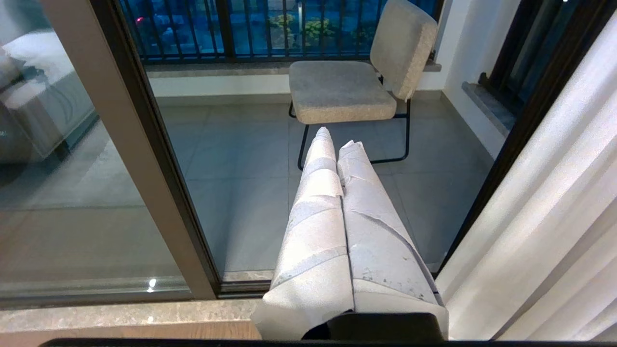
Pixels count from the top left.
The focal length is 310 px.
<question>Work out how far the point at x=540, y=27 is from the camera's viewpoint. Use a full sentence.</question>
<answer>In camera coordinates, the point at x=540, y=27 has a depth of 1.46 meters.</answer>
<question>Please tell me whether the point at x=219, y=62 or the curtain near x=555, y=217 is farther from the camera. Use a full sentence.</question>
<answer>Looking at the point at x=219, y=62 and the curtain near x=555, y=217, the one further back is the point at x=219, y=62.</answer>
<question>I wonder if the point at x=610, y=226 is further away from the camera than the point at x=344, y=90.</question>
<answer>no</answer>
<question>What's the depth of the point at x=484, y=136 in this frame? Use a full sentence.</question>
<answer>From the viewpoint of this photo, the point at x=484, y=136 is 1.77 meters away.</answer>
